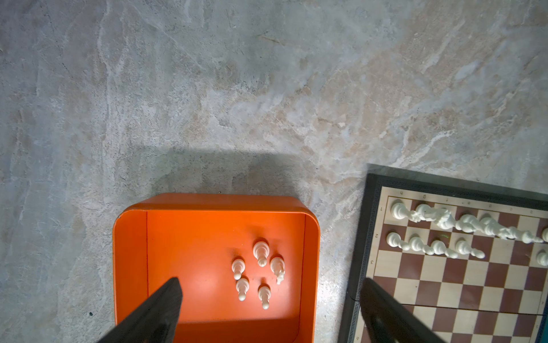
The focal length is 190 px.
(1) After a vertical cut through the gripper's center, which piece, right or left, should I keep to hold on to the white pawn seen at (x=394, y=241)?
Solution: Right.
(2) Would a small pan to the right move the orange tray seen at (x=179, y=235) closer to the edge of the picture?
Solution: Yes.
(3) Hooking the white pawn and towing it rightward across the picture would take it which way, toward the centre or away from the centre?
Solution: Away from the centre.
